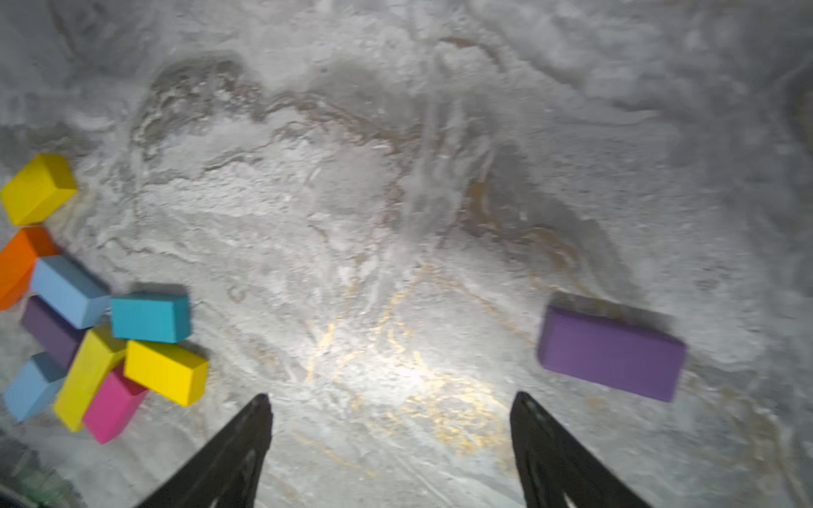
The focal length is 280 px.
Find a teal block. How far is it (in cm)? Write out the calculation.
Pixel: (150, 316)
Edge pixels: (111, 314), (190, 320)
Apparent size = sqrt((190 - 111)^2 + (320 - 314)^2) = 79 px
Physical size ≈ 6.0 cm
Distance from the camera = focal length * physical size / apparent size = 280 * 6.0 / 79 = 21.3 cm
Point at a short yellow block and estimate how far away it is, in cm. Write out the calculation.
Pixel: (165, 367)
Edge pixels: (127, 349), (204, 388)
Apparent size = sqrt((204 - 127)^2 + (388 - 349)^2) = 86 px
Physical size ≈ 6.6 cm
Distance from the camera = focal length * physical size / apparent size = 280 * 6.6 / 86 = 21.5 cm
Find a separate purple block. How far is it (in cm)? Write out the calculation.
Pixel: (631, 358)
Edge pixels: (602, 384), (619, 323)
Apparent size = sqrt((619 - 602)^2 + (384 - 323)^2) = 63 px
Physical size ≈ 3.1 cm
Distance from the camera = focal length * physical size / apparent size = 280 * 3.1 / 63 = 13.8 cm
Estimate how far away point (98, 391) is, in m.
0.232
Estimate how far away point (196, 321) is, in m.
0.218
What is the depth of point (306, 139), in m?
0.188
